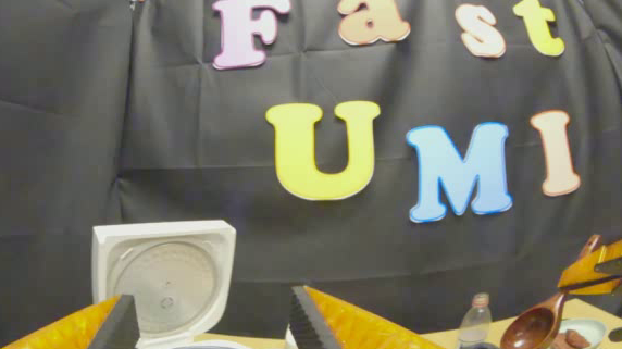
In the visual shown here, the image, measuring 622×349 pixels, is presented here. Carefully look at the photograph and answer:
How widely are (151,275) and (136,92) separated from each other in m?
0.93

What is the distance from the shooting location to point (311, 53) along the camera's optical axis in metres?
1.12

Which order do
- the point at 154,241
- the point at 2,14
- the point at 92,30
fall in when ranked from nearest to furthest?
the point at 154,241
the point at 2,14
the point at 92,30

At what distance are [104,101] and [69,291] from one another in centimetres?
77.6

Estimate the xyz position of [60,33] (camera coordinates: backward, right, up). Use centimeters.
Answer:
(-81.6, -78.3, 52.5)

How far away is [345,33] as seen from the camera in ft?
3.70

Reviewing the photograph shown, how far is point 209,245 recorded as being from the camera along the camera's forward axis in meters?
0.55

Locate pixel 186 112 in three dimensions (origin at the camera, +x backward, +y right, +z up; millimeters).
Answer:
(-1106, -419, 240)

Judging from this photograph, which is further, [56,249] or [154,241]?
[56,249]

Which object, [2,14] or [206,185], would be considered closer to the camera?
[2,14]

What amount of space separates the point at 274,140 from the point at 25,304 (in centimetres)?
95.7

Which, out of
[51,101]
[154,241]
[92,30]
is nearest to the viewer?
[154,241]

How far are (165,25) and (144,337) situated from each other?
126.6 centimetres

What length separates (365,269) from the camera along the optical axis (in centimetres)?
103.1

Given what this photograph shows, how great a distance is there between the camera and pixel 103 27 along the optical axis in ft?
3.42

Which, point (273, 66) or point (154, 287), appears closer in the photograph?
point (154, 287)

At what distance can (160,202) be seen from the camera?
104.8cm

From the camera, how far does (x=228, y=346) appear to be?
1.790 feet

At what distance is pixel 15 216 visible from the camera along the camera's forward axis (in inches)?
26.63

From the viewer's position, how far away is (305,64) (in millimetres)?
1117

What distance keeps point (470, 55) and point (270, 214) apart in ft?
3.06

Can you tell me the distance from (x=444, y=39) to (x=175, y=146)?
1.05 meters

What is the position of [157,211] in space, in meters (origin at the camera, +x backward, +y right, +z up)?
(-1.044, -0.492, -0.145)
